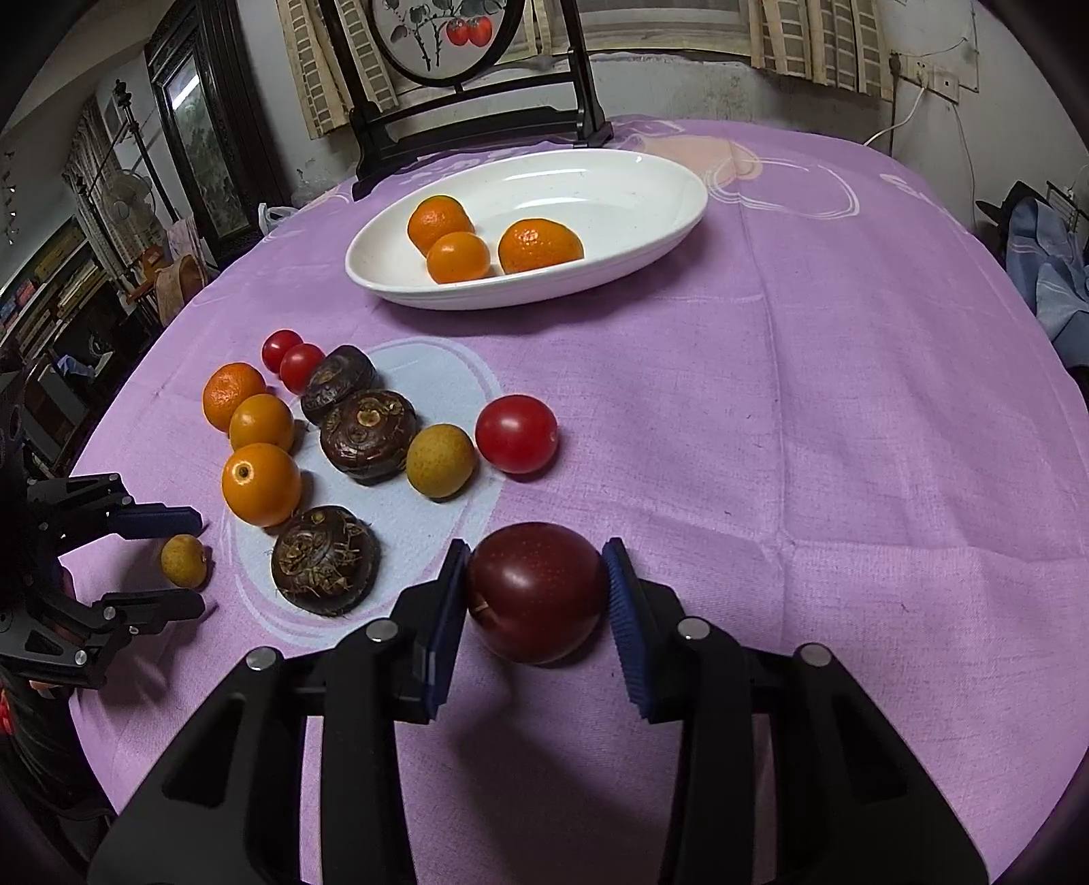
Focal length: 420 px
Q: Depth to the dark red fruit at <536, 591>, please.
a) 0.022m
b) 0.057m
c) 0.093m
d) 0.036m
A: c
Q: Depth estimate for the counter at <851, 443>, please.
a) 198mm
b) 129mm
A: b
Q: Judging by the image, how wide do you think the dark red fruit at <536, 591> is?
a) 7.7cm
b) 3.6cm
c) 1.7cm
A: b
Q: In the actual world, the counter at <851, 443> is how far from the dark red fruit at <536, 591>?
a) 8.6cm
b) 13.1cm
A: b
